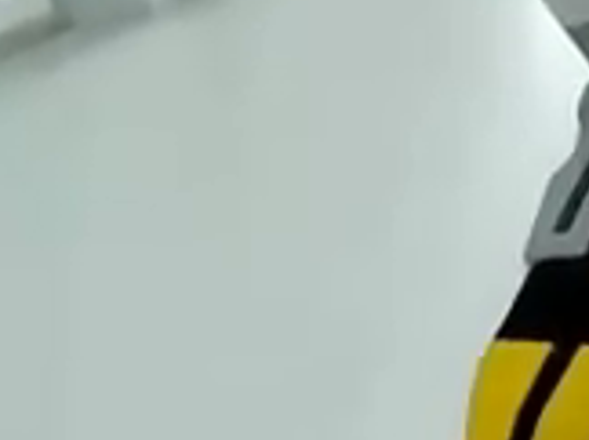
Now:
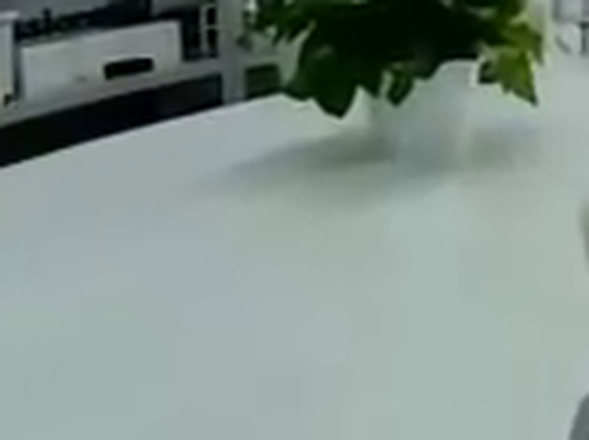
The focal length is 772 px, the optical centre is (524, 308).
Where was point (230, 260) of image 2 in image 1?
out of view
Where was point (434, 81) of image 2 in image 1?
out of view
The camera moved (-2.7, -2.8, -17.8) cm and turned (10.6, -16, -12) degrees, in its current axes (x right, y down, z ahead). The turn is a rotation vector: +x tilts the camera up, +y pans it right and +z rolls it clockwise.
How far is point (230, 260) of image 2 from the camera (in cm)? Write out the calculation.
Match in image 1: out of view, so can't triangulate
Estimated depth ~ 64.8 cm
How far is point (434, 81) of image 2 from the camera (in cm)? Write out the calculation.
Match in image 1: out of view, so can't triangulate
Estimated depth ~ 91.9 cm
